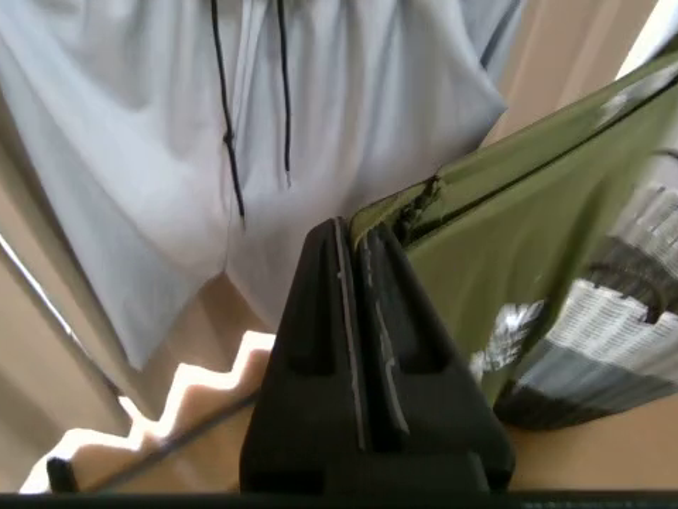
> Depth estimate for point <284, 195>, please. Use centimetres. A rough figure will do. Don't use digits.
Forty-eight centimetres
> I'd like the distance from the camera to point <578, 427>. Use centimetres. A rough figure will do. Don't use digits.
One hundred three centimetres
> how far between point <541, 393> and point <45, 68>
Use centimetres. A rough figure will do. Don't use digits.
Ninety-three centimetres
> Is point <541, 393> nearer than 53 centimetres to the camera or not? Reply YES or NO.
NO
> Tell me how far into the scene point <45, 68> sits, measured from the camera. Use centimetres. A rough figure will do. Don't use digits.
Forty centimetres
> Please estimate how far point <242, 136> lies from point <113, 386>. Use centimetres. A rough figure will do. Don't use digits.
Sixty-four centimetres
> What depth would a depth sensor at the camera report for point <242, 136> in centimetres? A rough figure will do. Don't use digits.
Forty-one centimetres
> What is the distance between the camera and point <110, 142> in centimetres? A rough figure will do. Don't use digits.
Forty-six centimetres
